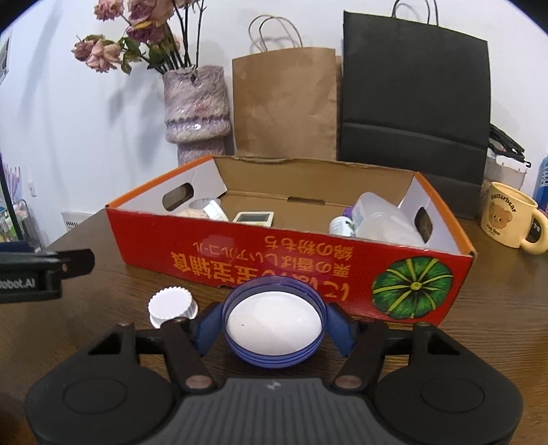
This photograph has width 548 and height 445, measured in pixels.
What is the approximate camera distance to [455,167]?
318 millimetres

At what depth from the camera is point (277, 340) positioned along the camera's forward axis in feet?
0.45

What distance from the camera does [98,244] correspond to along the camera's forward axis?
0.982ft

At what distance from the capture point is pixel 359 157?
0.37 m

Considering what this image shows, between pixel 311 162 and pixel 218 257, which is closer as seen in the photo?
pixel 218 257

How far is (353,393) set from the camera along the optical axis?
0.172 feet

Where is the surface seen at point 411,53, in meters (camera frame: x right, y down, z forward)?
(0.205, -0.292, 0.258)

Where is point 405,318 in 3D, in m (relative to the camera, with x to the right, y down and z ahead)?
(0.101, 0.055, 0.173)

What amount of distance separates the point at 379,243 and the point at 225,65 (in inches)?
20.19

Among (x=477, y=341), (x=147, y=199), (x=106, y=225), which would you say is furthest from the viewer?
(x=106, y=225)

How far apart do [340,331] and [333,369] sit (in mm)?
49

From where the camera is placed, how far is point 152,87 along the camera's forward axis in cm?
50.2

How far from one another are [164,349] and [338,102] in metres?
0.45

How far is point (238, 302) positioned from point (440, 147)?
37.5cm

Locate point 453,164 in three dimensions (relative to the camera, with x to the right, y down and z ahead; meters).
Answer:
(0.284, -0.132, 0.316)

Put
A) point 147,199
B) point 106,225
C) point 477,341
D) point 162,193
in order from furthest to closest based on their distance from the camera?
point 106,225 → point 162,193 → point 147,199 → point 477,341

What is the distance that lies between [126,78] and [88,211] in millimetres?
570

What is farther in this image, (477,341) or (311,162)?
(311,162)

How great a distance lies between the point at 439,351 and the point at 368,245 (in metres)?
0.09

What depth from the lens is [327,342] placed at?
157 mm

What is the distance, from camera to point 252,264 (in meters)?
0.19

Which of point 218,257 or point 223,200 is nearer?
point 218,257

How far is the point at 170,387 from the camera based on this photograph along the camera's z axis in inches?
2.02
